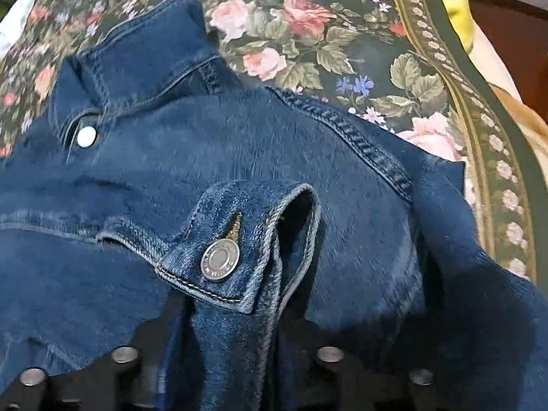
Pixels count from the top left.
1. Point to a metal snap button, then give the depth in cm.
(220, 259), 11.1 centimeters
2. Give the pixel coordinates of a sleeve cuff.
(276, 206)
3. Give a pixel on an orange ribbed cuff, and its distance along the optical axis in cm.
This image doesn't seem to have an orange ribbed cuff in it.
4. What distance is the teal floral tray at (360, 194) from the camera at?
I don't see the teal floral tray anywhere in the frame.
